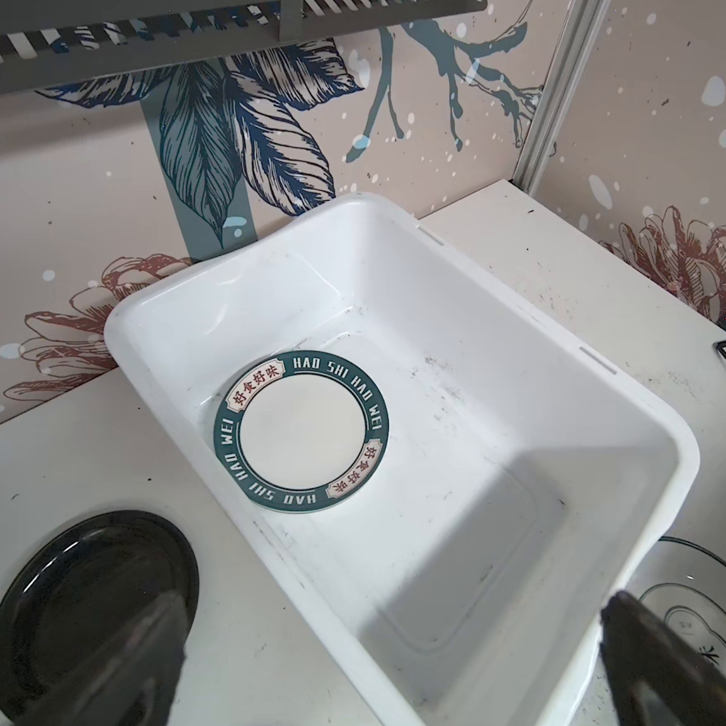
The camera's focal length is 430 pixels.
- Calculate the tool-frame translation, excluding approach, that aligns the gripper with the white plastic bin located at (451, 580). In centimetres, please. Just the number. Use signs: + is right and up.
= 6.0, -26.1
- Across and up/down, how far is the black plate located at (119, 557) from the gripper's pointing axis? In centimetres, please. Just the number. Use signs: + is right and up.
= -23.7, -22.0
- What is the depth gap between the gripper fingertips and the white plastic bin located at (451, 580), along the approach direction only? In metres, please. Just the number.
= 0.214
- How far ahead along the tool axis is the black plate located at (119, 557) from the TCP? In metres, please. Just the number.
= 0.207
